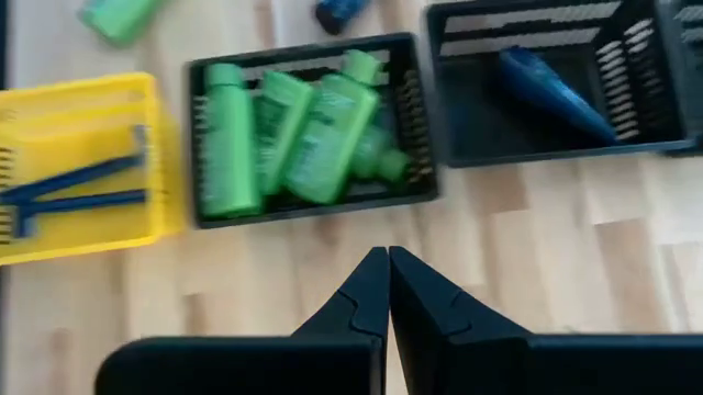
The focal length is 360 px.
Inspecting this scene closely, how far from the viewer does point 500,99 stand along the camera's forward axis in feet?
0.898

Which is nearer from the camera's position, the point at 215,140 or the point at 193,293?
the point at 215,140

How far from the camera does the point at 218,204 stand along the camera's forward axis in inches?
8.11

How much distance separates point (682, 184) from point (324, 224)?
26.6cm

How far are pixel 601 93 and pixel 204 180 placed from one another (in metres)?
0.291

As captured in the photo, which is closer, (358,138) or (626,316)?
(358,138)

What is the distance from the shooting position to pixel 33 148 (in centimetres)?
27.5

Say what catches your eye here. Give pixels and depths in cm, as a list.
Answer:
- blue tube (555,90): 23.9 cm

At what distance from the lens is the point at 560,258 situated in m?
0.256

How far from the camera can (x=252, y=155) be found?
0.219 meters

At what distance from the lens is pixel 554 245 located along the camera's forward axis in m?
0.258

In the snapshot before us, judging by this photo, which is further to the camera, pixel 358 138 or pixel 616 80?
pixel 616 80

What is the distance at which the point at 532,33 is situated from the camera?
10.14 inches

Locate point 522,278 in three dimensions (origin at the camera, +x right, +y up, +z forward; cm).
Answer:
(11.7, -5.7, 25.5)

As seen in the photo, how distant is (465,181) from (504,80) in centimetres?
7.8

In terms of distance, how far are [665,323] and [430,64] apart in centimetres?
24.3

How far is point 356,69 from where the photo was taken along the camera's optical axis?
0.215m

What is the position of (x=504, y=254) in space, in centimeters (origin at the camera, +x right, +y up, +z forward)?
(10.6, -4.0, 25.8)
